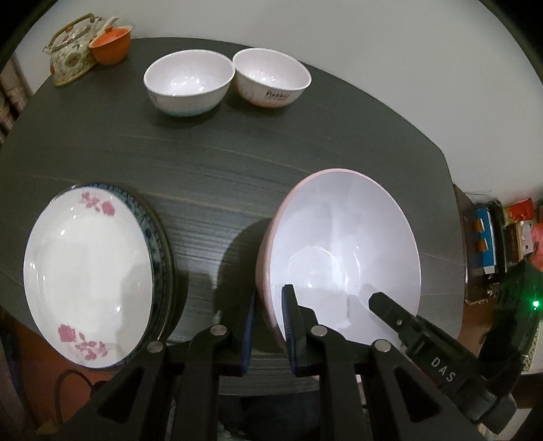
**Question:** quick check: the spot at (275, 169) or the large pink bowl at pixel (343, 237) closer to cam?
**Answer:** the large pink bowl at pixel (343, 237)

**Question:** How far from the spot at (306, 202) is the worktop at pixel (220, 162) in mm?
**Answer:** 121 millimeters

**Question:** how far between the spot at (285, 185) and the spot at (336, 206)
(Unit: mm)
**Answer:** 92 millimeters

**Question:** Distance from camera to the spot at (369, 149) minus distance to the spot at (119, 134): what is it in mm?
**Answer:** 119 millimeters

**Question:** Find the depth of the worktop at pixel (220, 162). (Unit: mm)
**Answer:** 223 millimeters

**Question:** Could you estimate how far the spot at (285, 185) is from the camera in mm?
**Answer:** 241 millimeters

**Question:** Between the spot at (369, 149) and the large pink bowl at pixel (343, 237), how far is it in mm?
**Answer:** 224 millimeters

